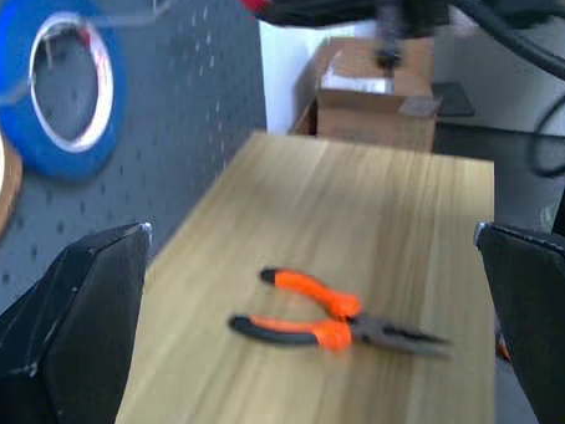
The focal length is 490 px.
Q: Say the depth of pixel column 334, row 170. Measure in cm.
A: About 54.5cm
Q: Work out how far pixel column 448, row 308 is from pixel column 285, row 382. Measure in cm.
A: About 14.4cm
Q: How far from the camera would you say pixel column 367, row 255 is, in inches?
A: About 17.4in
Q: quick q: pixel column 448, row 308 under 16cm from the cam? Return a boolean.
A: False
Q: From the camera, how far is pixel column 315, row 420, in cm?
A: About 33.1cm
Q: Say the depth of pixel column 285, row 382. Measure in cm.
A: About 35.2cm
